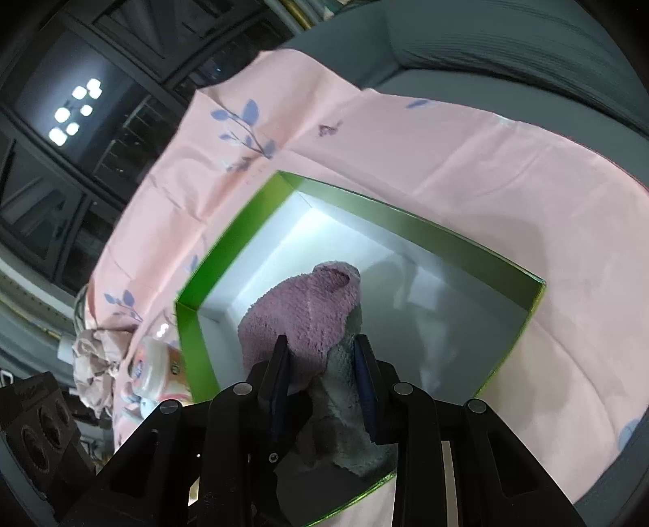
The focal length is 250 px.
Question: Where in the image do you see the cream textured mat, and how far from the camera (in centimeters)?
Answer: Not found

Question: camera to the box at (211, 264) distance pls
Answer: Around 26.3 cm

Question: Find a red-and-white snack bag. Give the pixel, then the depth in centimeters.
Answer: Not in the image

